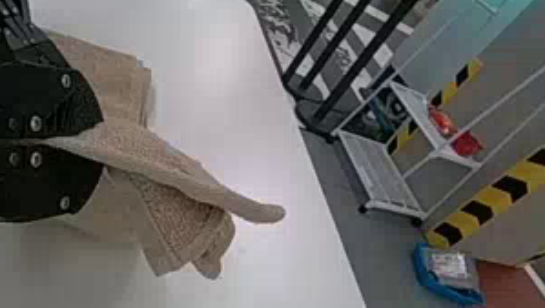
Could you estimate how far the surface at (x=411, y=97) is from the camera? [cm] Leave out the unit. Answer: 213.3
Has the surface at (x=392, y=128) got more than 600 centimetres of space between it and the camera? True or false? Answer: false
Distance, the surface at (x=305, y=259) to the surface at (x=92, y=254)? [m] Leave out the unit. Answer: 0.202
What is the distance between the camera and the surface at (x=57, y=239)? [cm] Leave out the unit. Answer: 27.5
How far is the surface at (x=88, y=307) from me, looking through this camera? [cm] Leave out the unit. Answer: 25.7
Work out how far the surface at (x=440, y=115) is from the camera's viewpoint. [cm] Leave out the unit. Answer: 203.4
